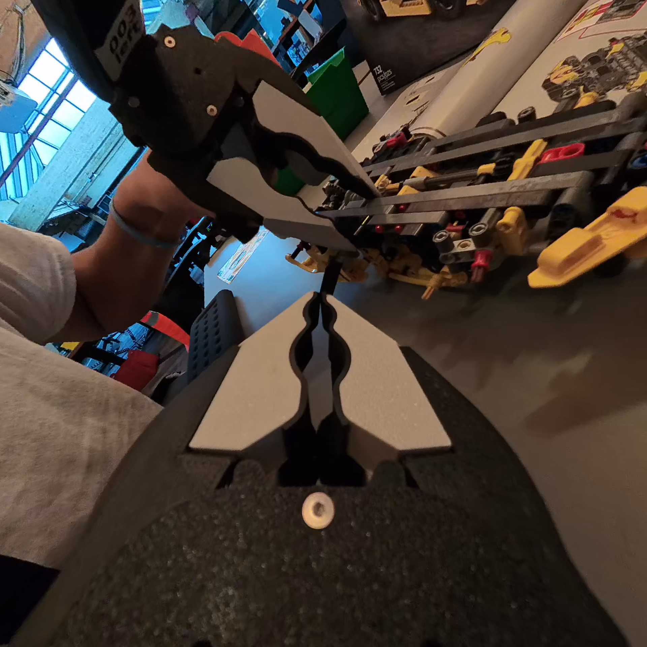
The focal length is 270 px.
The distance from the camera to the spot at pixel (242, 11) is 4779 millimetres.
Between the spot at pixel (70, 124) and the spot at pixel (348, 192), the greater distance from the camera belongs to the spot at pixel (70, 124).
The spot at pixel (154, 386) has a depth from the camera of 2727 millimetres.
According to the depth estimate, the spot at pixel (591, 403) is 110 millimetres from the camera.
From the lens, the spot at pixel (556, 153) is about 112 millimetres away.
